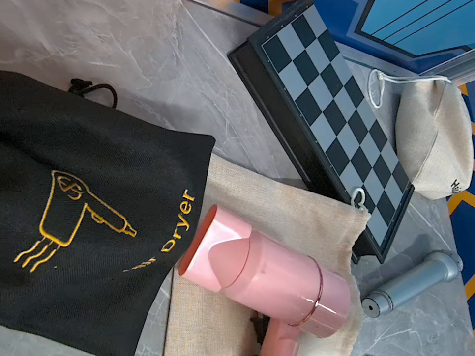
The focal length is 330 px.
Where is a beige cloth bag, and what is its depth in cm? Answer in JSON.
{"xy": [433, 123], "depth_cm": 54.2}
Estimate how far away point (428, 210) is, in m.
0.60
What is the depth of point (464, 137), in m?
0.53
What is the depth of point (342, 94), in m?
0.45
